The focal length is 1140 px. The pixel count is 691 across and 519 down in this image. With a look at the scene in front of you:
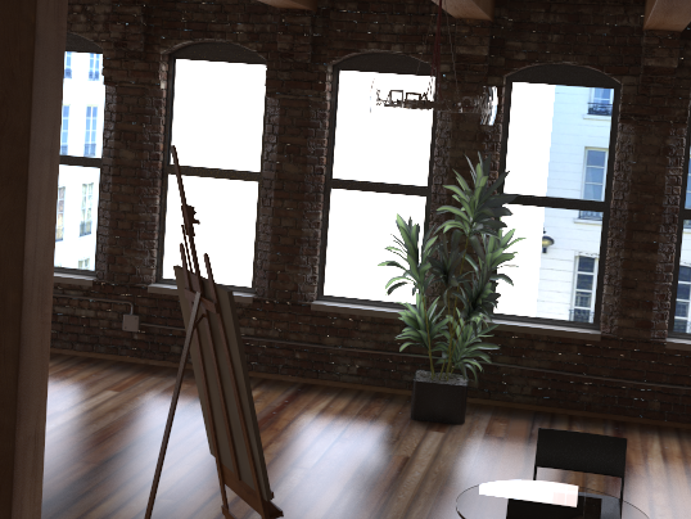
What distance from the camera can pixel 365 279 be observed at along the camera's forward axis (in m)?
9.73

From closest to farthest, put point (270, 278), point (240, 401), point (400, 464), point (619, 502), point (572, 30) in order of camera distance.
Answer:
point (619, 502), point (240, 401), point (400, 464), point (572, 30), point (270, 278)

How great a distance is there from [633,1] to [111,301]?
509cm

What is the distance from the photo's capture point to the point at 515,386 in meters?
9.38

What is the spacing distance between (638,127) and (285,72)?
2.93 meters

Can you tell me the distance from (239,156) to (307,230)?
3.00 ft

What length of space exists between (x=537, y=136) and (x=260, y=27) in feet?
8.15

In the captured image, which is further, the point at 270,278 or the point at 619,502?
the point at 270,278

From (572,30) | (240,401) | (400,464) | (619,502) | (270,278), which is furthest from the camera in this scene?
(270,278)

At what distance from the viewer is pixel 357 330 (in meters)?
9.62

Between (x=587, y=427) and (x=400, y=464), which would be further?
(x=587, y=427)

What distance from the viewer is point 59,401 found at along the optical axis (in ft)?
28.5

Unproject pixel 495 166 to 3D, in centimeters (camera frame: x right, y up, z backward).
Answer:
(123, 76, -928)

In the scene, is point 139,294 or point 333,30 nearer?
point 333,30

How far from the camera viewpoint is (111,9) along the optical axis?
9.55m

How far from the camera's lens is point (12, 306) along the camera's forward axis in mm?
4984

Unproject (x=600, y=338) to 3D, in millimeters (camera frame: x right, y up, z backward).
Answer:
(2062, -637, -9180)

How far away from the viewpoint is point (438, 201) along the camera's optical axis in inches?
370

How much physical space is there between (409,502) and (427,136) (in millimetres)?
3571

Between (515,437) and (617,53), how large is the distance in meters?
3.10

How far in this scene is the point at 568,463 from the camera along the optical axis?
5118 mm

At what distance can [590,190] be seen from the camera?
30.4 ft

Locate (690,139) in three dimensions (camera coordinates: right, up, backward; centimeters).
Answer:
(277, 96, -903)
